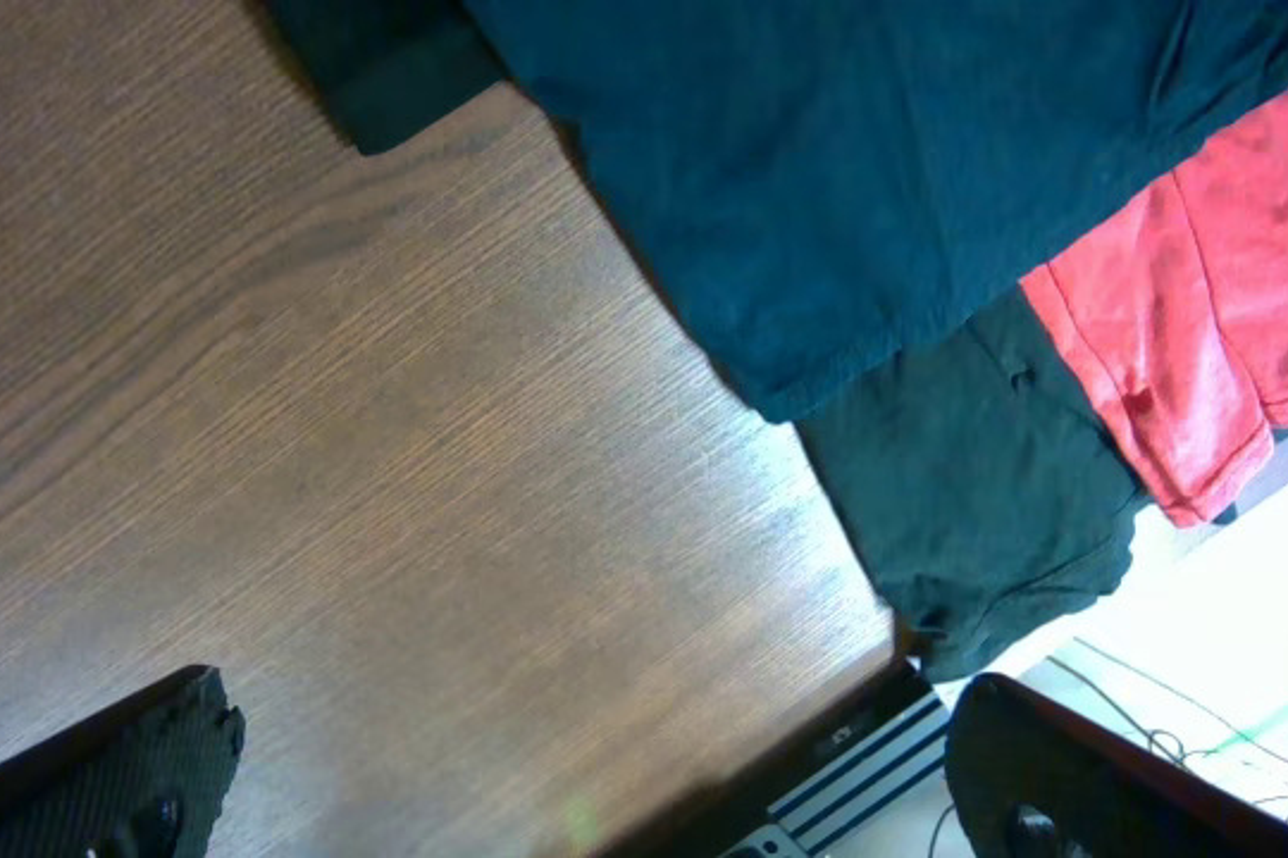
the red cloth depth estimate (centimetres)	32
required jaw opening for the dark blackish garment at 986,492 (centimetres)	12
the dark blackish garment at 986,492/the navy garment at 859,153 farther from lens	dark blackish garment
